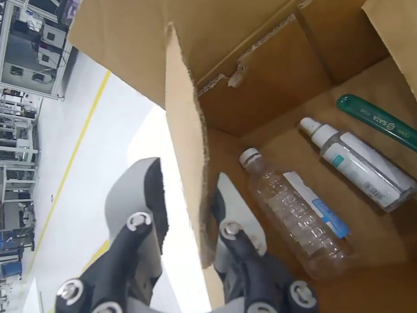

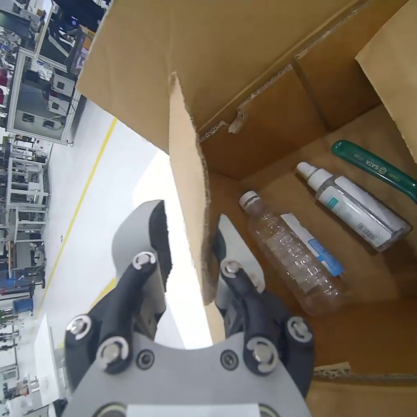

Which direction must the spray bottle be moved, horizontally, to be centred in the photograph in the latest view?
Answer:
left
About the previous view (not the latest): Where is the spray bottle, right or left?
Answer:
right
